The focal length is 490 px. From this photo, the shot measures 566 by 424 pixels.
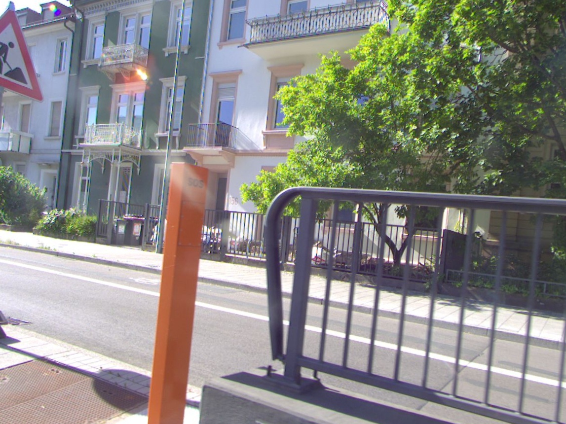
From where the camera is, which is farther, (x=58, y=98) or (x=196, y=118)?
(x=58, y=98)

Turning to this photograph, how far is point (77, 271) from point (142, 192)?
13525 mm

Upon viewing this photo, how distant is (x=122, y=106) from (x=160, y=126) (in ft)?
11.0

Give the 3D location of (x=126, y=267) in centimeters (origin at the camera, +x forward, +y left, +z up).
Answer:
(1213, 389, -134)

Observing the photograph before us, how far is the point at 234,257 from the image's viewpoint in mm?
17762

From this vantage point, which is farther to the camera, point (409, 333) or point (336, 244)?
point (409, 333)

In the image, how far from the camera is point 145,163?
23.8 m

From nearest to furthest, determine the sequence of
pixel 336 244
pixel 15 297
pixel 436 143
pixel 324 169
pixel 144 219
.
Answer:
pixel 336 244 < pixel 15 297 < pixel 436 143 < pixel 324 169 < pixel 144 219

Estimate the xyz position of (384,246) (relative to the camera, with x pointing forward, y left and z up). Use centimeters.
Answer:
(231, -49, -16)

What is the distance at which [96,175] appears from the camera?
25.8 meters

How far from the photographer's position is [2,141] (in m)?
28.8

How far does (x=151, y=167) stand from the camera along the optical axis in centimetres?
2354

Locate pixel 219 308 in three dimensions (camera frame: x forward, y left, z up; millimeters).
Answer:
(7866, 1034, -1509)

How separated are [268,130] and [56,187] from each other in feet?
47.1

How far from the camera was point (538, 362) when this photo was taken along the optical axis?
615cm

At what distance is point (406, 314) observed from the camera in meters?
8.46

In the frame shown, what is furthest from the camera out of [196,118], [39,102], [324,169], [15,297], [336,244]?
[196,118]

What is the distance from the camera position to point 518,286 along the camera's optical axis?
10.6 metres

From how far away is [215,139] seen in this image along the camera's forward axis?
71.9 ft

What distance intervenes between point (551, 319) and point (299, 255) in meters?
8.59

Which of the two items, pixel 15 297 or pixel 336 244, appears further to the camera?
pixel 15 297

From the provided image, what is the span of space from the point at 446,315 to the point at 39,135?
89.6 ft

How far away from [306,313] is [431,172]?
7.87m
